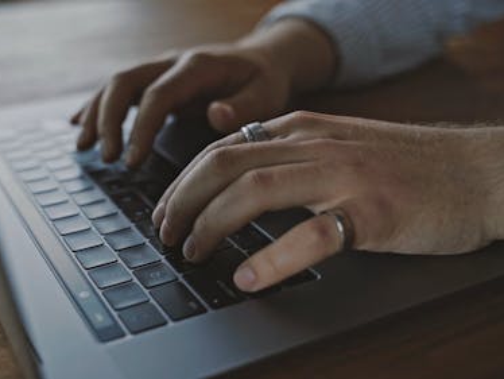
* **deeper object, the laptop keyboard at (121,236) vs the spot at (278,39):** the spot at (278,39)
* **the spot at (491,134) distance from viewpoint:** 25.4 in
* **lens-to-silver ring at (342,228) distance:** 22.6 in
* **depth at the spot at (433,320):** 21.9 in
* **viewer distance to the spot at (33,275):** 23.2 in
